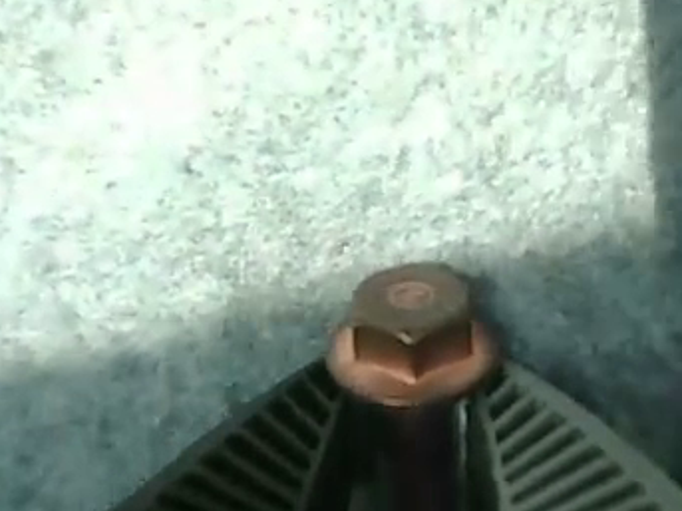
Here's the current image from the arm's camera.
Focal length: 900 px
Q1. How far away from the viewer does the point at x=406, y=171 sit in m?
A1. around 0.105 m

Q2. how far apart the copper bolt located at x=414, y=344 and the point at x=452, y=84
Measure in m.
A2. around 0.030 m

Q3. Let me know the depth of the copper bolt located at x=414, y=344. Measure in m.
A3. around 0.104 m

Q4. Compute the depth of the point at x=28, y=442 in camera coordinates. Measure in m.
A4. around 0.130 m

